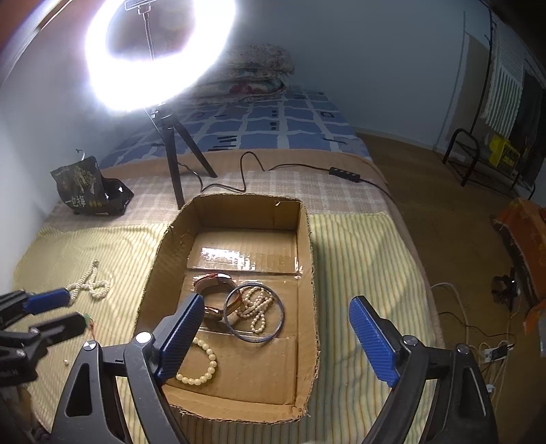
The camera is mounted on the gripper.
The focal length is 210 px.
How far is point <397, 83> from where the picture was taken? 106.7 centimetres from the camera.
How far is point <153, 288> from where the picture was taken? 20.5 centimetres from the camera.
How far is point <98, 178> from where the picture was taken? 29.0 centimetres from the camera.
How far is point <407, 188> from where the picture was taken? 100.3 centimetres from the camera.
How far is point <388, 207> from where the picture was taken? 36.9 centimetres from the camera.
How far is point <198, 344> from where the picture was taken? 20.8 centimetres from the camera.
